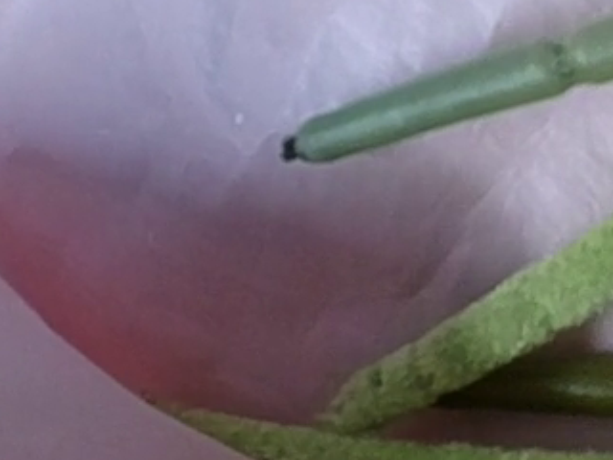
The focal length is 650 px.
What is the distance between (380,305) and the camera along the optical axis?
0.088 m

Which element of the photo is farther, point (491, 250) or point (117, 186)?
point (117, 186)

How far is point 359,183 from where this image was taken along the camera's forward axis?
87 millimetres

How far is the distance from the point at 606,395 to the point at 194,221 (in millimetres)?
71

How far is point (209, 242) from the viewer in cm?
10.7

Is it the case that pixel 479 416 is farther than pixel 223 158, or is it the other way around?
pixel 223 158

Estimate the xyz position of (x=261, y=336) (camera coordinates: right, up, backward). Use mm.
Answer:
(-7, -17, -102)

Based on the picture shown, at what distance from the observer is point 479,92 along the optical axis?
7.1cm

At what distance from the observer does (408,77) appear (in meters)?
0.079

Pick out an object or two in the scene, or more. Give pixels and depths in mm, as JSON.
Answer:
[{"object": "green stems", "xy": [566, 56], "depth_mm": 64}]

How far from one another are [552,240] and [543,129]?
0.013 meters

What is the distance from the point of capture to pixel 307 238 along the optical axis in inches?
3.72

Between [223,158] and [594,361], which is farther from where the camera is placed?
[223,158]

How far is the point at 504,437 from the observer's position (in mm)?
72

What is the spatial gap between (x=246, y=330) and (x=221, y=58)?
4.4 cm

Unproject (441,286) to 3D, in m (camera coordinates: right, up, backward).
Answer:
(0.017, -0.007, -0.082)

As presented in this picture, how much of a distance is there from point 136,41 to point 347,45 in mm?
47

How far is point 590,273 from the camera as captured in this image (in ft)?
0.208
